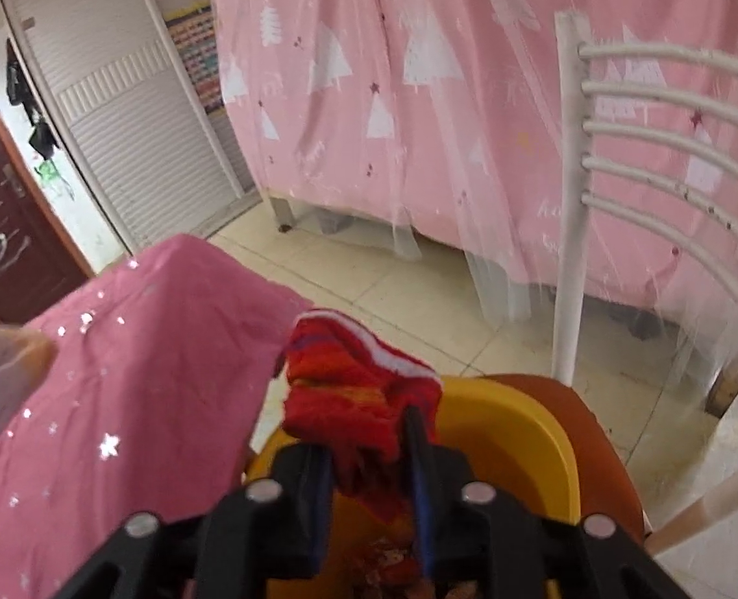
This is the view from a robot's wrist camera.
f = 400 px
Checking: how far is the point at (306, 295) from my camera right now? In mm, please. Leave out the unit. -> 1497
How much extra depth does the point at (228, 55) have over the point at (702, 340)? In mm, please. Leave out the unit. -> 796
From where this photo was taken, how far away is the point at (261, 174)? In mm, please. Leave out the unit. -> 1694
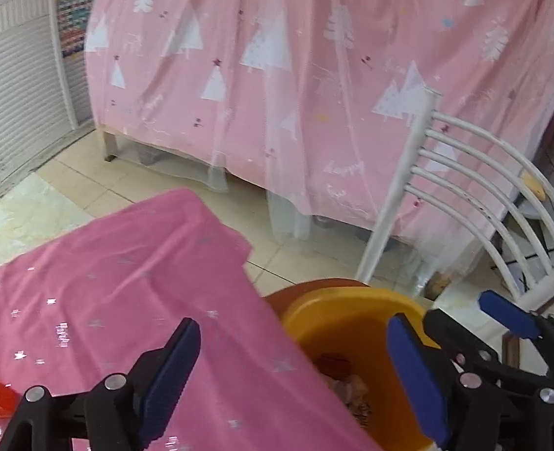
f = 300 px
Checking: how far is the point at (389, 95) from my camera right now? In mm, please. Leave out the unit. -> 909
How much extra depth does the point at (167, 90) have over the point at (320, 143)? In mm, please. Leave out the unit. -> 168
From where this photo was taken, how far away is the point at (244, 110)? In mm, please. Leave out the unit. -> 1073
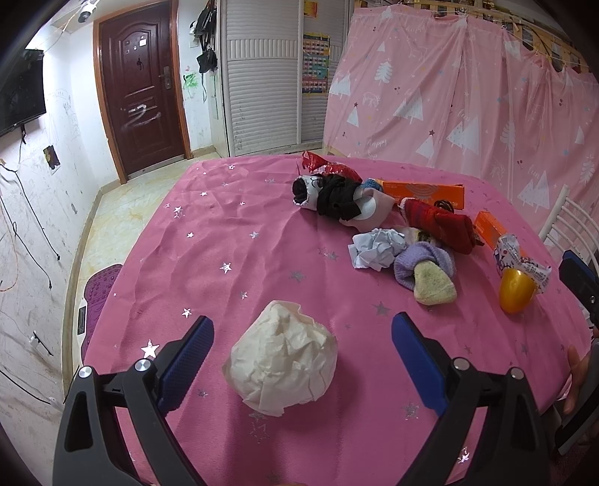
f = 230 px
Checking: how far is the point at (309, 59) from my camera right now? In mm, please. Leave out the unit. -> 1615
How much extra depth does the point at (414, 161) have over the point at (265, 285)? In mm, please. Leave out the unit. -> 1017
From where this photo was taken, how far away is the point at (164, 298)? In mm, please. Leave out the unit. -> 150
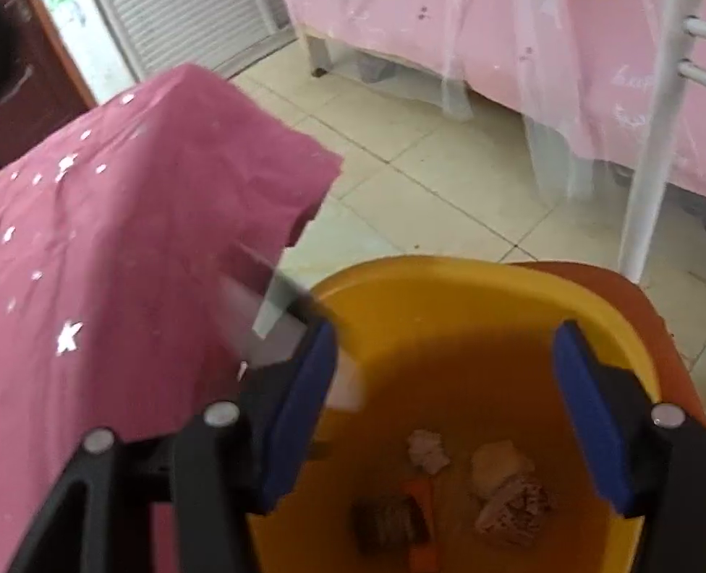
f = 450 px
Checking: how far is the point at (281, 94) from my camera right now? In mm, please. Leave out the unit. -> 1774
How much extra depth does the point at (223, 162) have over the point at (573, 371)? In mm, please. Leave out the unit. -> 178
From where this photo was taken, how far away is the point at (550, 93)? In mm, please. Leave out the unit. -> 785
